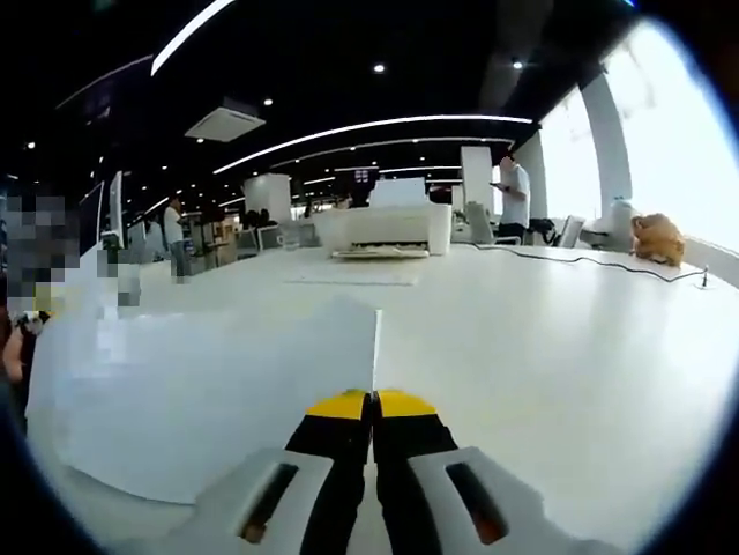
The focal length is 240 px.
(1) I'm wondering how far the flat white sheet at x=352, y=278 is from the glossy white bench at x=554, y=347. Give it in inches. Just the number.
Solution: 15.0
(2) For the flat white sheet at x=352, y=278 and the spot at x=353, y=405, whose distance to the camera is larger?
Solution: flat white sheet at x=352, y=278
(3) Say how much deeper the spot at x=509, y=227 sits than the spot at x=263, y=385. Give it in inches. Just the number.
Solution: 81.5
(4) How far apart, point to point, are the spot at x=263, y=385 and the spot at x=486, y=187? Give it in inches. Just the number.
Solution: 223.1
